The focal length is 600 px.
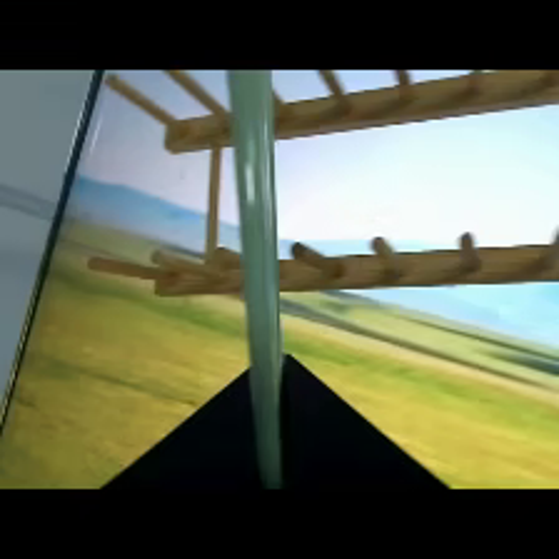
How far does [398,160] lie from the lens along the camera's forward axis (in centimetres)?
43.3

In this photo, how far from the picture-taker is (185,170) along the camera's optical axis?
0.502m

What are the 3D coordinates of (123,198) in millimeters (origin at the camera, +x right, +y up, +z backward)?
(-121, 79, -524)

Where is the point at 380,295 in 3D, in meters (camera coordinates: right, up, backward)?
(0.084, -0.005, -0.423)

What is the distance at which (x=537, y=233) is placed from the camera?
1.282 feet

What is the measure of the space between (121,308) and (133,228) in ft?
0.228

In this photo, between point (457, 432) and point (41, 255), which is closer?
point (457, 432)

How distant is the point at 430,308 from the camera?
409 mm

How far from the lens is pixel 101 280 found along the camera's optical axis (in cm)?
51.8

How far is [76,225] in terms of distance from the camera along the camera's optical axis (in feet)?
1.766

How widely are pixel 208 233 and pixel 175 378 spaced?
119 mm

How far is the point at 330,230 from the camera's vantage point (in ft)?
1.466

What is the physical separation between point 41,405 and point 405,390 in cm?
31.4

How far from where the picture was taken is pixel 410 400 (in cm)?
40.4

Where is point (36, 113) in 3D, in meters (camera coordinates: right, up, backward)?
(-0.204, 0.158, -0.541)

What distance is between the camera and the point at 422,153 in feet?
1.399

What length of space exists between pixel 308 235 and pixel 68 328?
8.97 inches

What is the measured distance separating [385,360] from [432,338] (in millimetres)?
35

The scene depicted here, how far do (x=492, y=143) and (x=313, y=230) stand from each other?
0.138 meters
